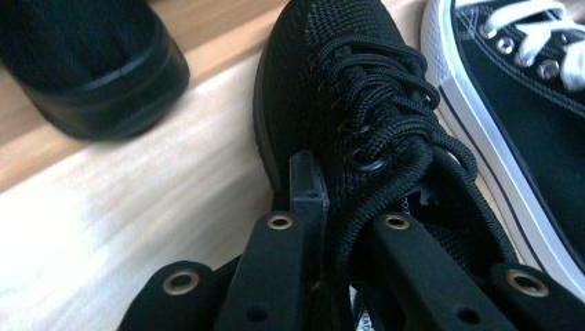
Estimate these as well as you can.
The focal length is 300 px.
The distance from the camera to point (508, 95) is 18.3cm.
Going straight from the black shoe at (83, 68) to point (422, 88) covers 14.5cm.
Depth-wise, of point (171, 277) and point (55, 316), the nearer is point (171, 277).
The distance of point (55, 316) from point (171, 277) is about 14.1cm.
